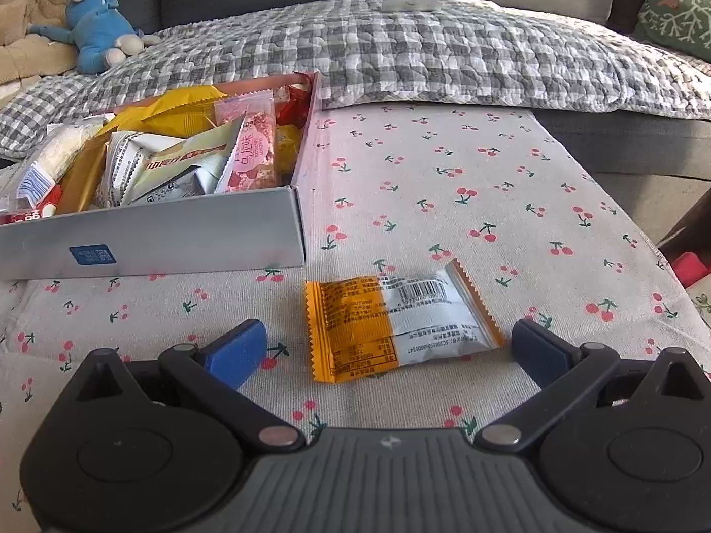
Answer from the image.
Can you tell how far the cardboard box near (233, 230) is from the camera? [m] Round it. Roughly 0.16 meters
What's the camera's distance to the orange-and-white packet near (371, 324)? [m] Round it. Roughly 0.14 meters
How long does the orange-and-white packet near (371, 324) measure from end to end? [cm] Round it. Roughly 7 centimeters
